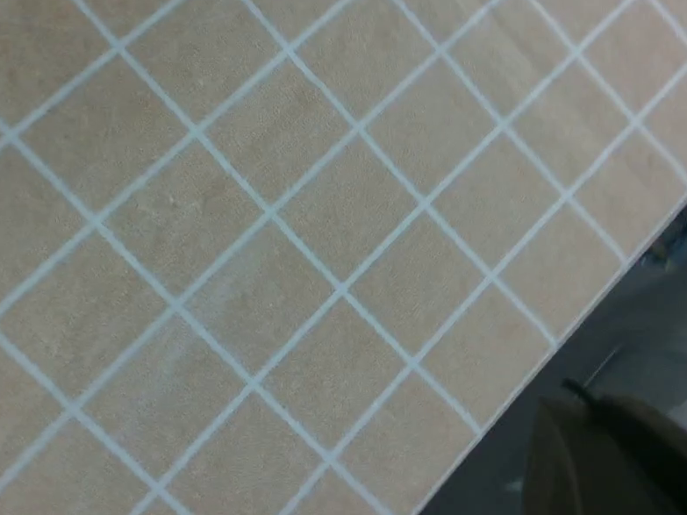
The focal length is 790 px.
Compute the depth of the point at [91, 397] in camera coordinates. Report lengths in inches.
10.2 in, roughly.
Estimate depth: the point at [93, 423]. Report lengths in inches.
I'd say 10.2 in.
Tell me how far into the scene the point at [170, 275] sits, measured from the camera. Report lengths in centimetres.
About 27.4 cm from the camera.
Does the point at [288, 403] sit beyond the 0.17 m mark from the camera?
yes
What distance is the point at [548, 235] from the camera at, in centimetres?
Depth: 33.2 cm.
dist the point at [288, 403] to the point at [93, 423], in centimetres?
That's roughly 6.8 cm.
